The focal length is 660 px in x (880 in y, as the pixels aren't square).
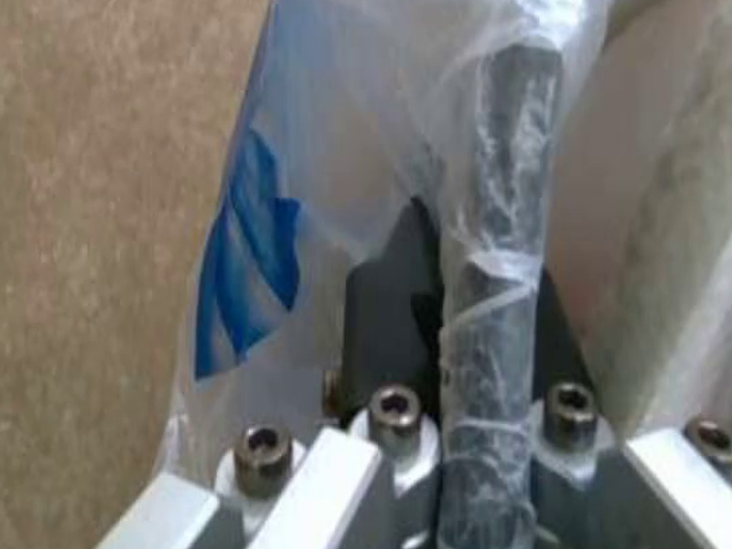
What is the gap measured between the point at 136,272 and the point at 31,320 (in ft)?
0.226

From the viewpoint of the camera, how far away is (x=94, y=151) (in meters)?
0.490

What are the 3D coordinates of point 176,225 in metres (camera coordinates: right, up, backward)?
(-0.135, 0.027, -0.476)

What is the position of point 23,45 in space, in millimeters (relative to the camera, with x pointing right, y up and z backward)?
(-268, 135, -519)

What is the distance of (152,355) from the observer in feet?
1.431

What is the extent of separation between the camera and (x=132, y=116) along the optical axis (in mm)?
508

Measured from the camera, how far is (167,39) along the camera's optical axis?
54.1 cm

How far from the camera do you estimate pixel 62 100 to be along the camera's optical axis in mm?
505

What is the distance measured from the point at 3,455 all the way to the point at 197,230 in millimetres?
162

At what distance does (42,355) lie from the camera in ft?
1.401

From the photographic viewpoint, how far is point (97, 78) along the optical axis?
0.517 metres

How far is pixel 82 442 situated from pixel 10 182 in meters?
0.161

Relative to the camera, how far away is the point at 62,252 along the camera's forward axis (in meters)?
0.456

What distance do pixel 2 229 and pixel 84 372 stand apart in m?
0.104

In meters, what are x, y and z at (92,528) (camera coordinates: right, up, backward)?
(-0.160, -0.111, -0.392)

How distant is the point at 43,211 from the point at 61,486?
15.1 cm

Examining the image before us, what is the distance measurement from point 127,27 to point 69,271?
17.5cm

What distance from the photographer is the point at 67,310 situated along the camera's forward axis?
441mm
